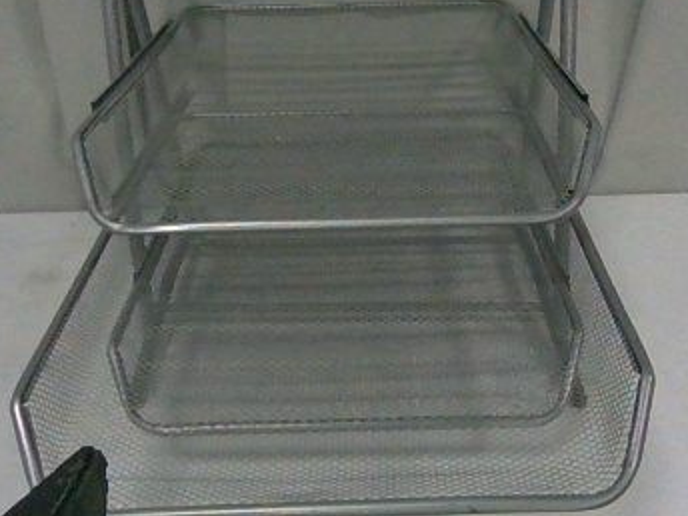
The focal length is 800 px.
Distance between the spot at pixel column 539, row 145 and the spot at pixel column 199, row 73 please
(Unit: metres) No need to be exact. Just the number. 0.31
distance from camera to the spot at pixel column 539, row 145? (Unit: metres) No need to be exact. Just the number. 0.48
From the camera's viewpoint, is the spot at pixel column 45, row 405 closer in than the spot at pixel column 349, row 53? Yes.
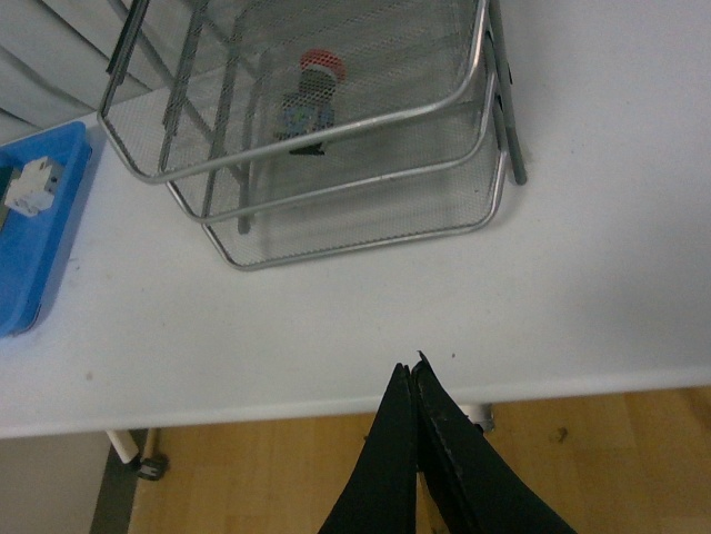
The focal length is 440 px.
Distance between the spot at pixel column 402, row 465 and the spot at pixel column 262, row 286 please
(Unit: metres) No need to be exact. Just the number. 0.38
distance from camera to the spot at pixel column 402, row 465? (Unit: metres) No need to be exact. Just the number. 0.07
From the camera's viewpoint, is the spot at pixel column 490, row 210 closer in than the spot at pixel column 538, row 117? Yes.
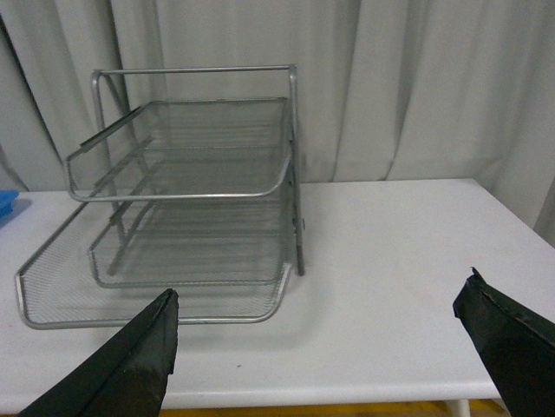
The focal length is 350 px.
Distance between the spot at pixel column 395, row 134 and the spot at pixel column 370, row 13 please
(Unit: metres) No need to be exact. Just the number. 0.22
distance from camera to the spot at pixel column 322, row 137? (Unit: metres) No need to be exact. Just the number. 0.67
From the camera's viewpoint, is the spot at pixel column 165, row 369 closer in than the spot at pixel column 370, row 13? Yes.
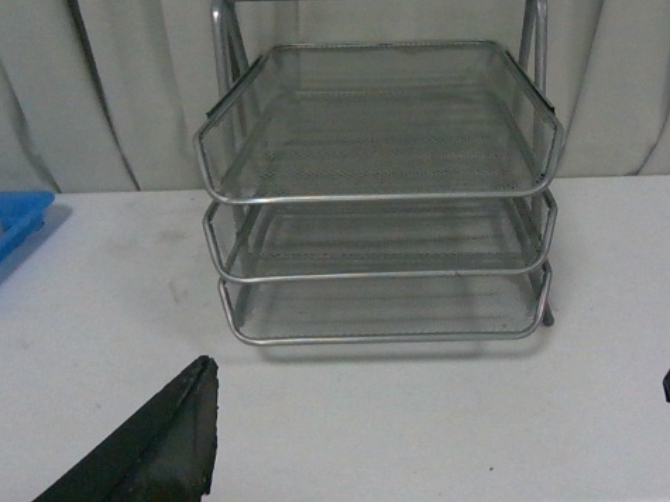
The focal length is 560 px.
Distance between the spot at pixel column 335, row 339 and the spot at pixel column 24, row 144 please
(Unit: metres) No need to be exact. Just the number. 0.54
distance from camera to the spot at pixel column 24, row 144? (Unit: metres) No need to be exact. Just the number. 0.74
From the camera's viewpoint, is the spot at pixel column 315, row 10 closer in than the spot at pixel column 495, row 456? No.
